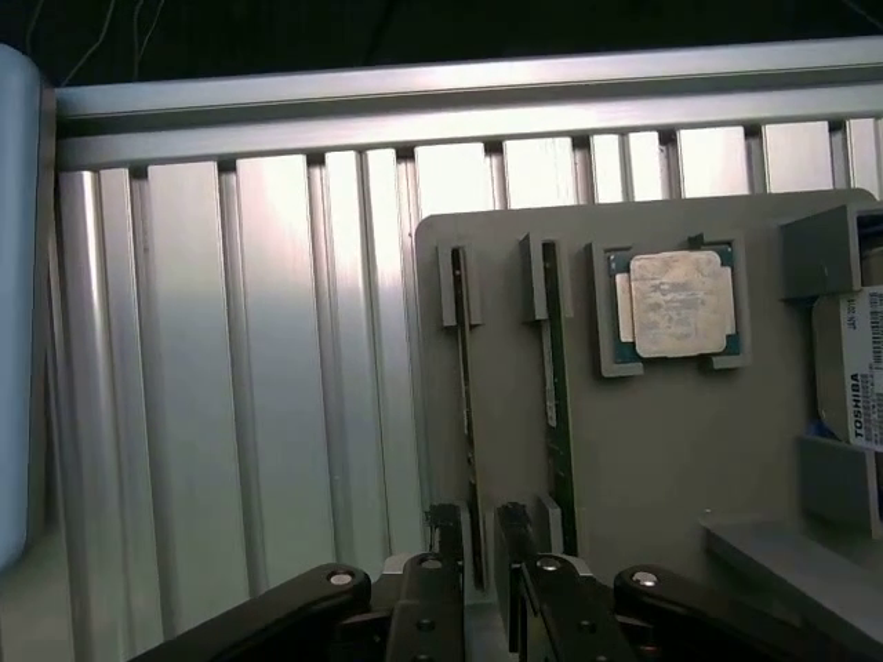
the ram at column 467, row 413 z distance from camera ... 23.0 centimetres
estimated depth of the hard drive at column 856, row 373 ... 20.8 centimetres
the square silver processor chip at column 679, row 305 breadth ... 4.2 centimetres
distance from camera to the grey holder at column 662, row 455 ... 23.6 centimetres
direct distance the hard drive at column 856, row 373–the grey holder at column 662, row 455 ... 7.9 centimetres
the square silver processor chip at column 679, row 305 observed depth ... 22.3 centimetres
